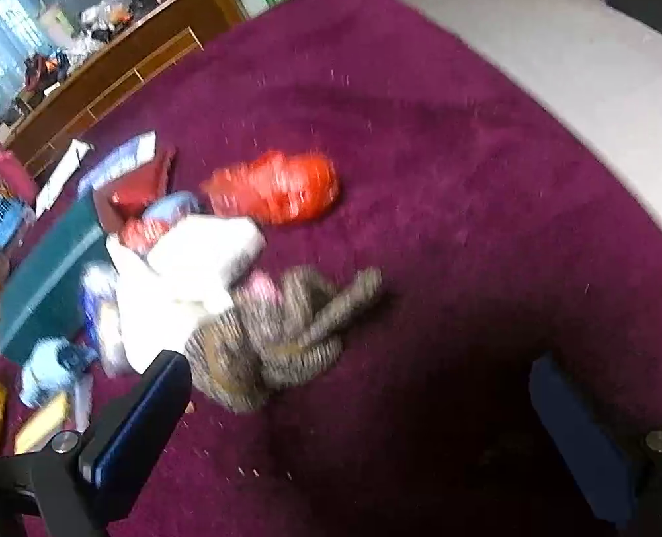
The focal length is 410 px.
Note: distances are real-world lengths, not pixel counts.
The segment joining point (143, 137) and point (642, 372) has a length of 0.513 meters.
For point (589, 330) versus point (166, 532), closer to the camera is point (589, 330).
When point (569, 257) and point (143, 137) are compared by distance to the camera, the closer is point (569, 257).
Seen from the camera, point (443, 103) lies at a depth of 0.234 meters.
Looking at point (141, 335) and point (642, 372), the camera sits closer to point (642, 372).
The 3D distance between point (443, 103) and point (166, 532) comes to 0.290 meters.
